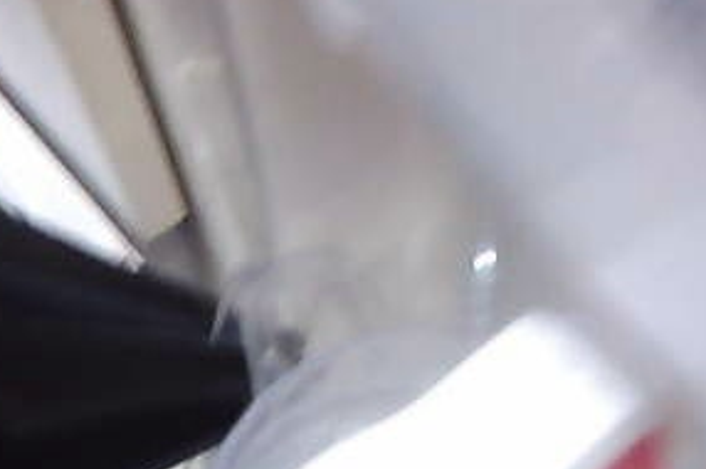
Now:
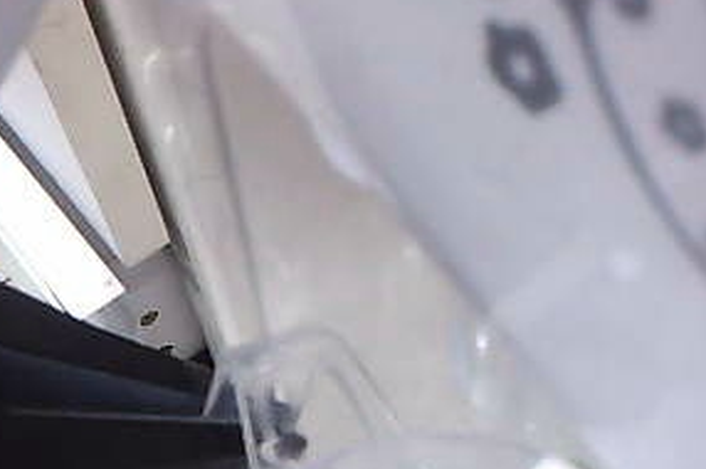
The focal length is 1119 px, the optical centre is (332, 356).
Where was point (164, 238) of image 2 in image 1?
[181, 212]
